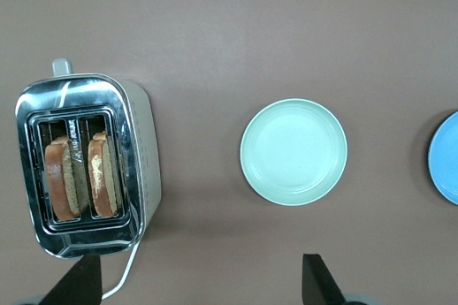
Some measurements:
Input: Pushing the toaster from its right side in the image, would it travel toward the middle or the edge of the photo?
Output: the edge
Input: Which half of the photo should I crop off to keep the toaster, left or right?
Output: right
